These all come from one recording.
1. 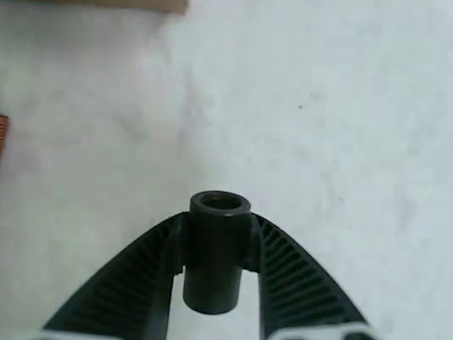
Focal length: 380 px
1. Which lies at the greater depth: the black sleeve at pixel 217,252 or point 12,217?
It would be point 12,217.
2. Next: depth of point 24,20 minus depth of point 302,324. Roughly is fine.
3 in more distance.
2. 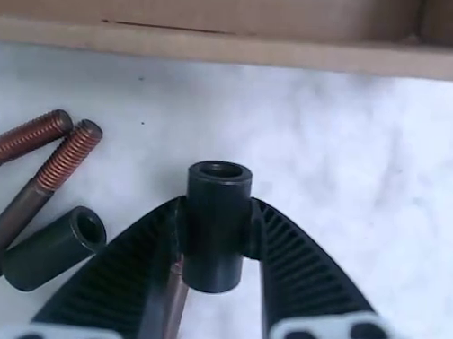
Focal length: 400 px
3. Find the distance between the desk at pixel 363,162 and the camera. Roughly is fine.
It's roughly 5 in from the lens.
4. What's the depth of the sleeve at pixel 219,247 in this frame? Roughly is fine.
Looks like 5 in.
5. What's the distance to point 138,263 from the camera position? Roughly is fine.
Estimated at 4 in.
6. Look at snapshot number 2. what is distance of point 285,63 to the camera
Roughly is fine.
Approximately 4 in.
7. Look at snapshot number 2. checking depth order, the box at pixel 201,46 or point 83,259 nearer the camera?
The box at pixel 201,46.
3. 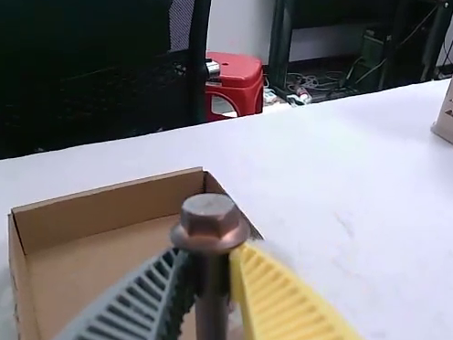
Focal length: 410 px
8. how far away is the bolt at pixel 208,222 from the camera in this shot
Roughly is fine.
The camera is 4 in from the bolt at pixel 208,222.
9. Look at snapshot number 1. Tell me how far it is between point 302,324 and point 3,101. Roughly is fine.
Estimated: 6 in.
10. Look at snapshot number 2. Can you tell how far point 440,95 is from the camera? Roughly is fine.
Point 440,95 sits about 5 in away.
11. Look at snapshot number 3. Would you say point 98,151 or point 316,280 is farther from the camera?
Point 98,151.
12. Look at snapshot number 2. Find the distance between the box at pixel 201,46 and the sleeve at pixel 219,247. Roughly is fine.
Close to 2 in.
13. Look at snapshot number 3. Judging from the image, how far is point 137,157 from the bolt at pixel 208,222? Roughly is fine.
Best guess: 14 in.
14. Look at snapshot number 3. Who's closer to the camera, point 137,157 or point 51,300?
Point 51,300.
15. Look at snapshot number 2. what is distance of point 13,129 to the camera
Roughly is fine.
It's 6 in away.
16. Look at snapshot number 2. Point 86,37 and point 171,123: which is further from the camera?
Point 171,123.
